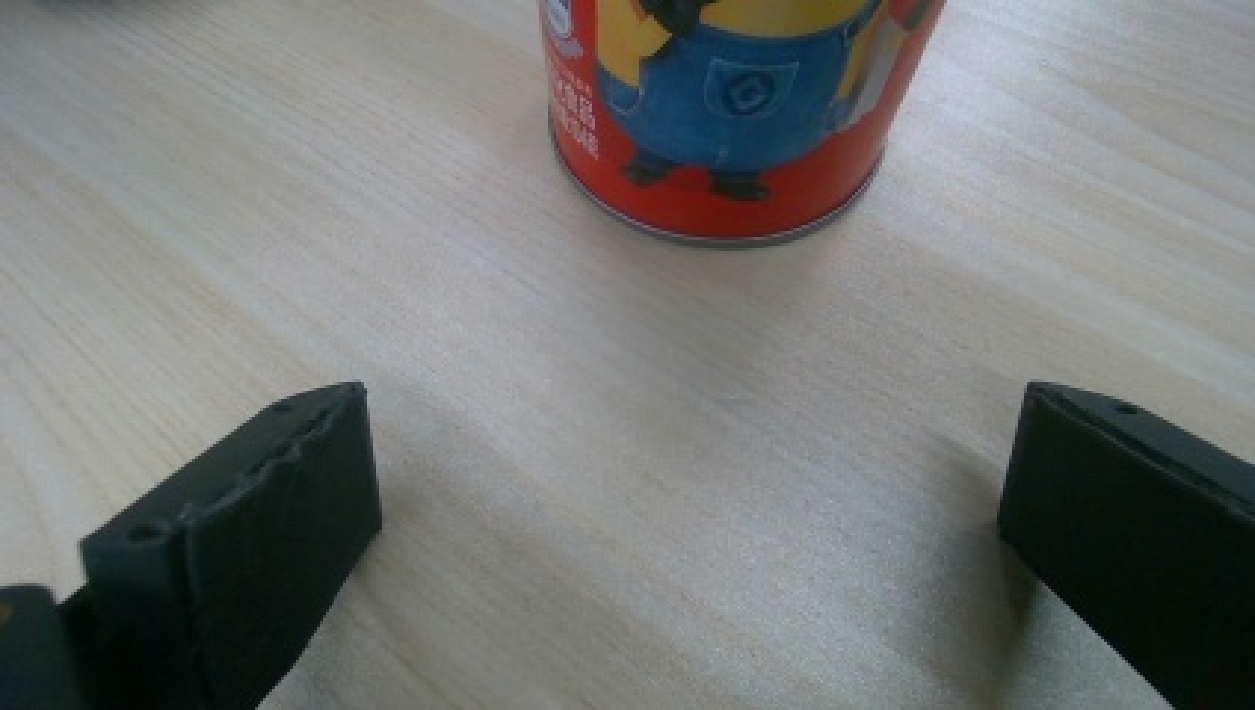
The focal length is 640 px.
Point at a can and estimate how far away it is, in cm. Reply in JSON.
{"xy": [726, 99], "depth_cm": 9.3}
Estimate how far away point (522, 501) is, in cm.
10.2
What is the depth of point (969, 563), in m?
0.10
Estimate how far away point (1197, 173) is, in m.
0.13
